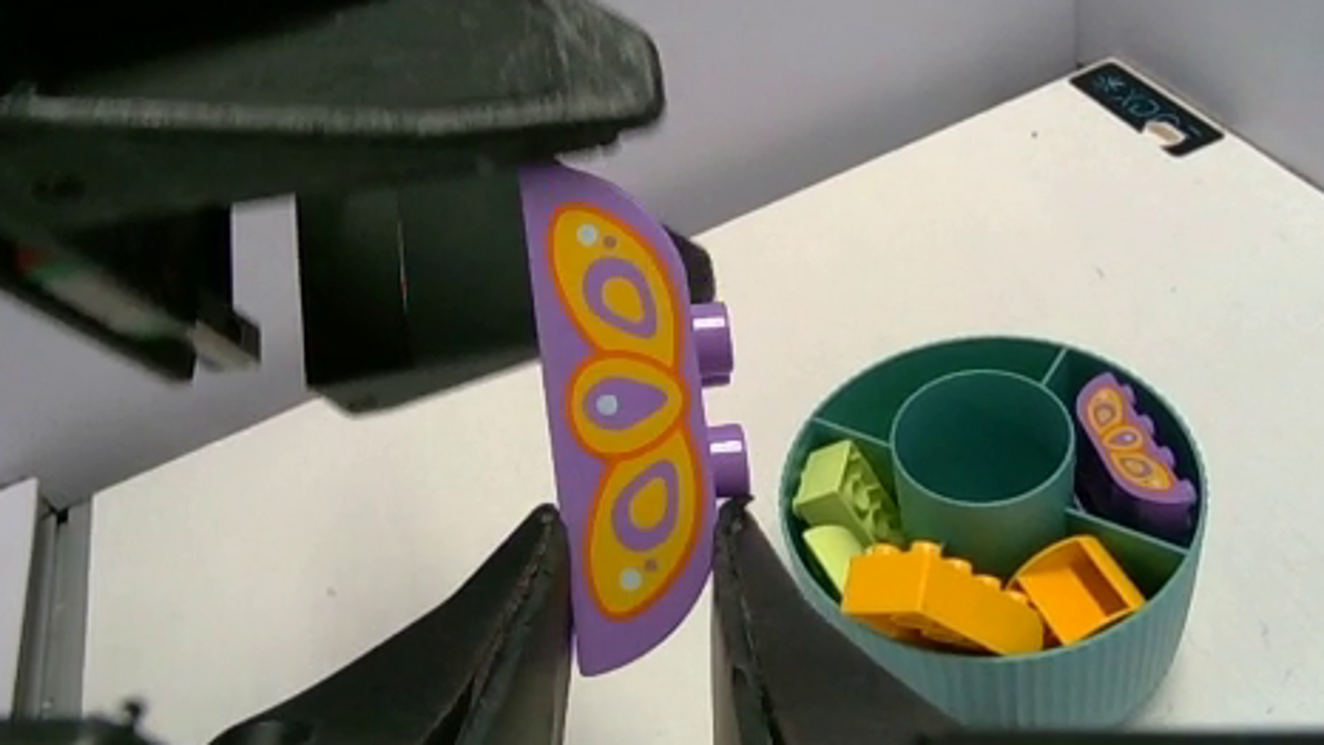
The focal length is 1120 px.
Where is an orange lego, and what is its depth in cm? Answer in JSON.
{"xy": [1078, 587], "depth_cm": 37.7}
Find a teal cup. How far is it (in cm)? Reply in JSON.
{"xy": [984, 439], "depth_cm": 41.4}
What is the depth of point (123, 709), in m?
0.542
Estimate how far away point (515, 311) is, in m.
0.200
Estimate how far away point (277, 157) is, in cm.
13.1
